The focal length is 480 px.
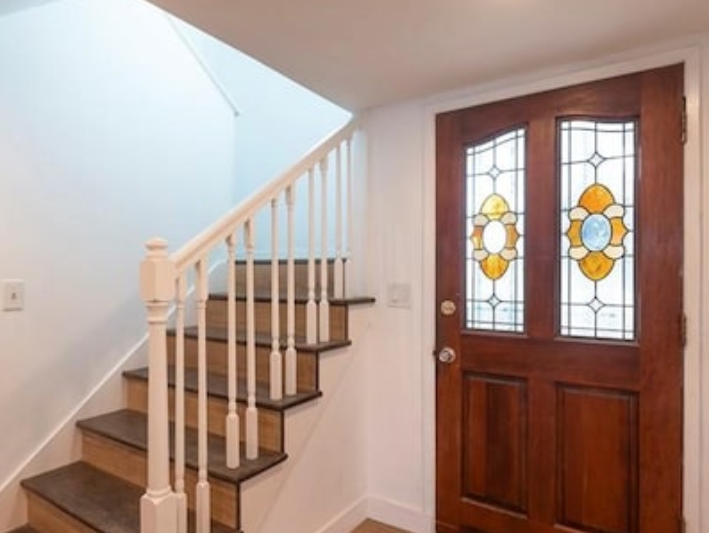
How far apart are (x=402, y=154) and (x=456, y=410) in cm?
124

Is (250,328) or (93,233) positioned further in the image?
(93,233)

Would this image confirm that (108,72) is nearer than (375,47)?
No

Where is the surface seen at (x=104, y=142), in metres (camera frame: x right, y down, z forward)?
(-1.24, -0.62, 2.24)

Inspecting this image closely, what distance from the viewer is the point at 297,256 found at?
307 centimetres

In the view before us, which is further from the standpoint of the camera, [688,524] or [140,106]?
[140,106]

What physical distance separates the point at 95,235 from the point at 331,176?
1229 mm

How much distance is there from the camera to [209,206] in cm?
289

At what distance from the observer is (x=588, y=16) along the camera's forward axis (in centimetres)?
172

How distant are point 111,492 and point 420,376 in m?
1.47

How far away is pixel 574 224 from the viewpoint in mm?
2057

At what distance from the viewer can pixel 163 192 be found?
2.57 metres

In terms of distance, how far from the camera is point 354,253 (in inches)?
101

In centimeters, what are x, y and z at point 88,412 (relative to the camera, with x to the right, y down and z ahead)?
(-129, 71, 213)

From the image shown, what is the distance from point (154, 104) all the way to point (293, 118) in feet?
3.29

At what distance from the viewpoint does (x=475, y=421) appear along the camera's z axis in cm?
222

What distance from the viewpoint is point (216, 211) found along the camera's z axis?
2.95 m

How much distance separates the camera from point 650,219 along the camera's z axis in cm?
193

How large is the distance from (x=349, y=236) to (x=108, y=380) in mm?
1434

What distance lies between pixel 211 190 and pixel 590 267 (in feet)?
6.76

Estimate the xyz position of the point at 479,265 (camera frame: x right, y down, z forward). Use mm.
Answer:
(536, 1, 2250)
